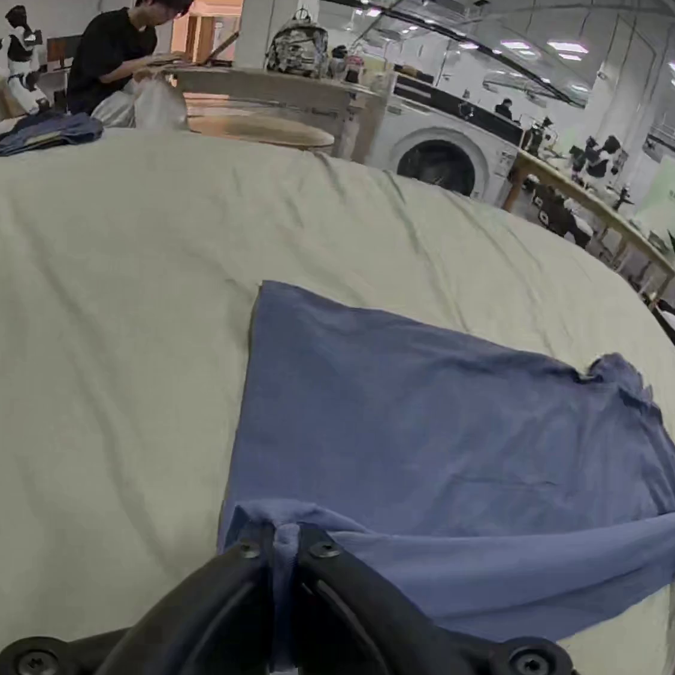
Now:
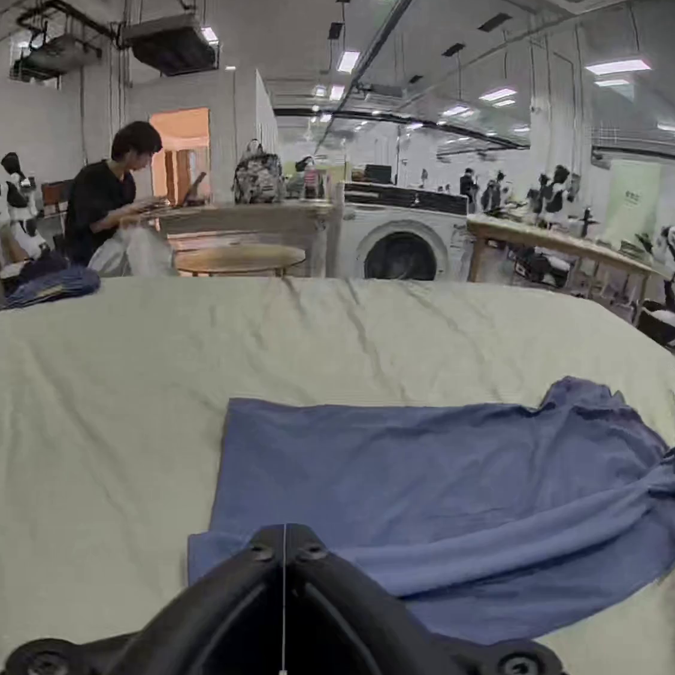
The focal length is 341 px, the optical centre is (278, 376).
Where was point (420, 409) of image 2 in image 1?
[479, 342]
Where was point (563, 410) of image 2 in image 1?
[610, 387]
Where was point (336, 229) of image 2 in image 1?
[374, 120]
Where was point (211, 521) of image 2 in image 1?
[235, 451]
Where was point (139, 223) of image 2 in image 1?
[155, 76]
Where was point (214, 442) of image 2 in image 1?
[240, 337]
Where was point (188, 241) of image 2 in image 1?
[206, 104]
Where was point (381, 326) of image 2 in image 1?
[431, 232]
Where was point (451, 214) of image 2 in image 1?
[503, 140]
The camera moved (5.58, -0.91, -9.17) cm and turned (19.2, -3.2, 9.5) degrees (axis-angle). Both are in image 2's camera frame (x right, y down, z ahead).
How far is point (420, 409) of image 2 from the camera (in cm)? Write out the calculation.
In image 1: (479, 342)
Lens distortion: too large to triangulate
Depth by eye ≈ 39.7 cm
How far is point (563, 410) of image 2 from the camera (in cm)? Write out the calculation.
In image 1: (610, 387)
Lens distortion: too large to triangulate
Depth by eye ≈ 35.9 cm
